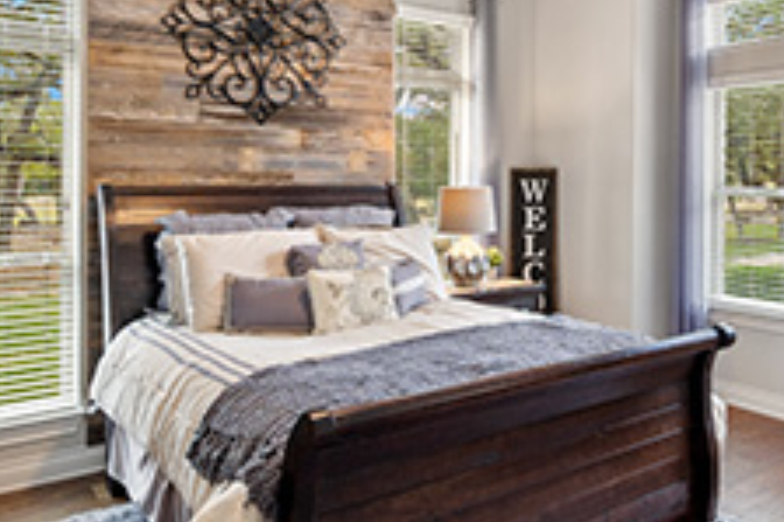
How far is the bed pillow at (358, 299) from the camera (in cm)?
309.2
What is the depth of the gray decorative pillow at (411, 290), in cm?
341.8
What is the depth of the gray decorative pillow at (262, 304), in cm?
300.2
